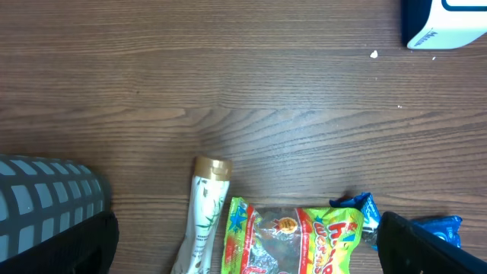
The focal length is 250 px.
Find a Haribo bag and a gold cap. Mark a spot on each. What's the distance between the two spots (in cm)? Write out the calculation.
Haribo bag: at (283, 240), depth ~ 30.6 cm
Gold cap: at (211, 167), depth ~ 30.2 cm
Offset across the image ~ 12.7 cm
Depth offset = 30.6 - 30.2 = 0.4 cm
Distance = sqrt(offset across the image**2 + depth offset**2) = sqrt(12.7**2 + 0.4**2) = 12.7 cm
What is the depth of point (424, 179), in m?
0.353
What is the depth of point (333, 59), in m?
0.363
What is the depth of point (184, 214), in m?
0.345
